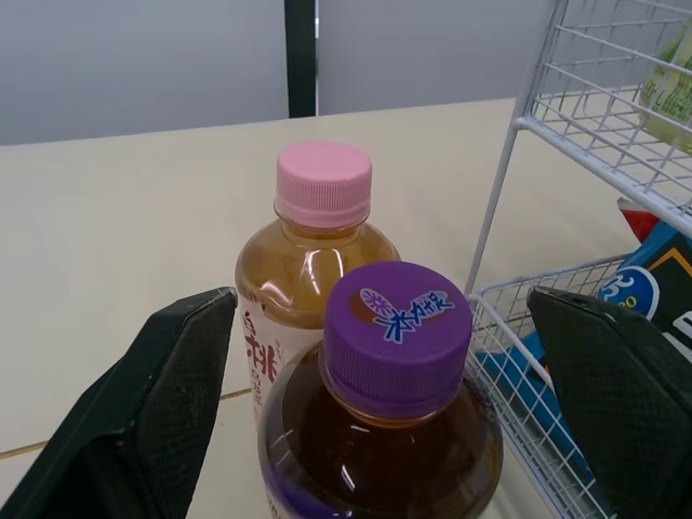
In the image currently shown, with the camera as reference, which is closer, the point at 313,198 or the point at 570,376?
the point at 570,376

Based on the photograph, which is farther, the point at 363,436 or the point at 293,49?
the point at 293,49

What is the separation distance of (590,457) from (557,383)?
0.015 metres

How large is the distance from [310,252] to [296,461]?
0.217 feet

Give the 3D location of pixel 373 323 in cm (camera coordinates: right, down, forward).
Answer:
(0.4, 1.1, 7.4)

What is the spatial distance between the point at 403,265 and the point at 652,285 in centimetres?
15.2

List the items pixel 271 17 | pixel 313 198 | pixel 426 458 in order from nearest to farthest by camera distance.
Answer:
pixel 426 458 < pixel 313 198 < pixel 271 17

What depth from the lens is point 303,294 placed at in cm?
13.4

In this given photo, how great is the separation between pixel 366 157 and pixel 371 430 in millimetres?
82

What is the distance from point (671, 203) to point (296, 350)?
0.125 metres

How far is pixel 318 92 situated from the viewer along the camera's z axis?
2.287ft

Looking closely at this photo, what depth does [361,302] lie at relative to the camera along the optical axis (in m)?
0.078

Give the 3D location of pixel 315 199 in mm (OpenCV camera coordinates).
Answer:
(-10, -18, 126)

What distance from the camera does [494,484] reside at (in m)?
0.094

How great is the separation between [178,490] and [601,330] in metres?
0.076

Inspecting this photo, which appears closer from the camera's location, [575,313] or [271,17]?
[575,313]

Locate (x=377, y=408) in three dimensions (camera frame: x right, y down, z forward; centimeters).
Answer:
(0.5, 2.6, 7.5)

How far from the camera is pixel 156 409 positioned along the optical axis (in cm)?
6.1

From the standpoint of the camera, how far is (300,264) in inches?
5.36

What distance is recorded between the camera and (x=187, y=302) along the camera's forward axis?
8.5 centimetres

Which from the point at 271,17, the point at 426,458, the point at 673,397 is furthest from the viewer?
the point at 271,17

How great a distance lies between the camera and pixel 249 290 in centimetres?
14.1

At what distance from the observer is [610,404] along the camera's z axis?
0.071 metres
